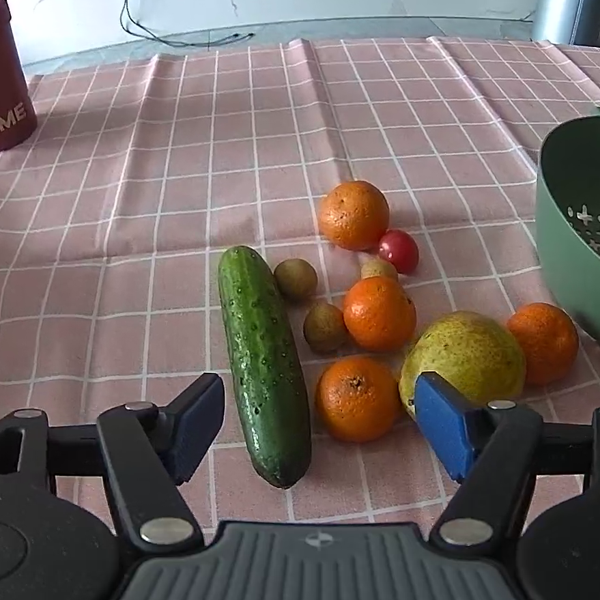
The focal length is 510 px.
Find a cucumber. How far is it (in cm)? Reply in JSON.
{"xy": [267, 380], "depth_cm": 24.2}
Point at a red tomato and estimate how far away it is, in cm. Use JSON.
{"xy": [396, 245], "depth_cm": 31.9}
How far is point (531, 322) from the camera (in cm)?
26.0
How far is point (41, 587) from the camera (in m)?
0.04
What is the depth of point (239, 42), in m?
1.52
